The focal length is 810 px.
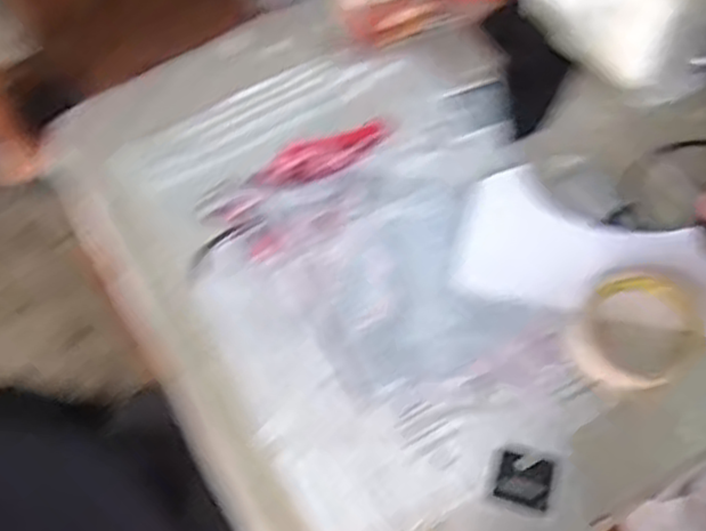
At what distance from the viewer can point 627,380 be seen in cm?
61.8

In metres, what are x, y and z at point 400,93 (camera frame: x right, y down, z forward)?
(0.047, -0.167, 0.787)

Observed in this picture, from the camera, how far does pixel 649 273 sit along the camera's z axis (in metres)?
0.641

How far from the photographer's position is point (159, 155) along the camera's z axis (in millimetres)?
778

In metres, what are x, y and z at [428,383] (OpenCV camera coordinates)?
(0.060, 0.094, 0.645)

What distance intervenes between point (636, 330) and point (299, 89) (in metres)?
0.392

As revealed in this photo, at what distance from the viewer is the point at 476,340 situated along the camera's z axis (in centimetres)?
65.5

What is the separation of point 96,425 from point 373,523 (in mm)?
298

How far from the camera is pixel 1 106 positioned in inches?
58.46

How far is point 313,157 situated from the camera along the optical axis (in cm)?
76.6

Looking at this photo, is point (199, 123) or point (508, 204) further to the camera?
point (199, 123)

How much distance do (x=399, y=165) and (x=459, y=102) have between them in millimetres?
90

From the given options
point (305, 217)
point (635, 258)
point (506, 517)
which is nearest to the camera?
point (506, 517)

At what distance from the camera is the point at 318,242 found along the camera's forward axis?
0.714 metres

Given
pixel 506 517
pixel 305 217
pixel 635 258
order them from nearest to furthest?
pixel 506 517 < pixel 635 258 < pixel 305 217

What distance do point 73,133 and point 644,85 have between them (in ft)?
1.794

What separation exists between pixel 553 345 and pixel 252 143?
1.138 feet

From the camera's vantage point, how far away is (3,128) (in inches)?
59.97

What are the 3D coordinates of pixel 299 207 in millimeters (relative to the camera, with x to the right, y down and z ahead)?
(-48, -53, 734)

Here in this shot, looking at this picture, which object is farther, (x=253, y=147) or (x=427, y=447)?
(x=253, y=147)

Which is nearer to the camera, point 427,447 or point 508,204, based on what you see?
point 427,447

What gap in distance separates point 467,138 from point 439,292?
165 mm

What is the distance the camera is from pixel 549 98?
0.765 meters
